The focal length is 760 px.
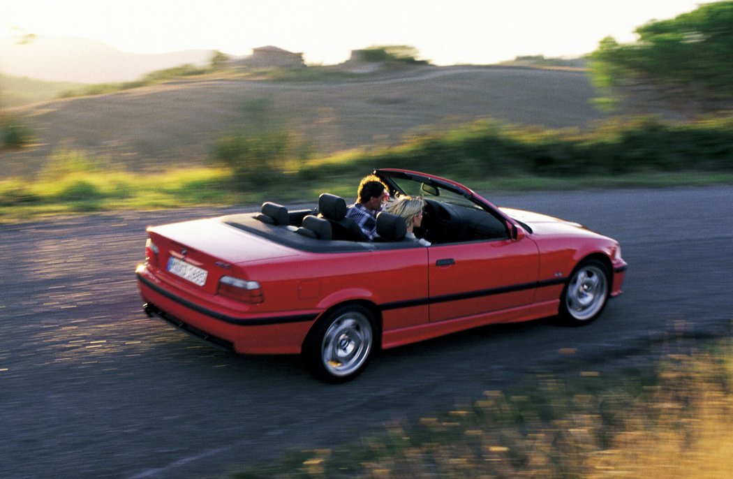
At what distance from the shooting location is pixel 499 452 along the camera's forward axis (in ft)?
13.5

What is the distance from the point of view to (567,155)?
17141 mm

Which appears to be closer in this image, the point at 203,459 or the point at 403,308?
the point at 203,459

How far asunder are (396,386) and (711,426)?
201cm

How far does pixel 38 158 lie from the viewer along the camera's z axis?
21500mm

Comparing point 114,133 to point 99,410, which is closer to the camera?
point 99,410

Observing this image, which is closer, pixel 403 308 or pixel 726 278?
pixel 403 308

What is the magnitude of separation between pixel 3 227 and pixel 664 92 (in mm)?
22344

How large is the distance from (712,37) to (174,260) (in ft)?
83.0

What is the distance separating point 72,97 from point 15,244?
39.6 metres

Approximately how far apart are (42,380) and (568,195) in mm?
11229

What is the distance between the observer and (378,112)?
40.9 meters

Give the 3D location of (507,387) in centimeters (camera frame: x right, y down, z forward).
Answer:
(98, 102, 523)

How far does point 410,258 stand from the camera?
534 centimetres

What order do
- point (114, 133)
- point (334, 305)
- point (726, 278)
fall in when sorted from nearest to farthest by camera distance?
point (334, 305), point (726, 278), point (114, 133)

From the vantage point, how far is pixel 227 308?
15.7ft

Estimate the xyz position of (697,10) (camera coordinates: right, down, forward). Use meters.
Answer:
(11.86, -8.23, 27.16)

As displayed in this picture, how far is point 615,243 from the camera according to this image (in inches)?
267

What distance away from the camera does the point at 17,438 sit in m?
4.25

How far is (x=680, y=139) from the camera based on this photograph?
721 inches

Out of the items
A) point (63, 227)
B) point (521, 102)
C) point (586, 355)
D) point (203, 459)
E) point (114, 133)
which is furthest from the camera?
point (521, 102)

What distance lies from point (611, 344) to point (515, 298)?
2.97 feet

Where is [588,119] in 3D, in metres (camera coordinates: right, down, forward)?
(12.88, -6.98, 43.84)
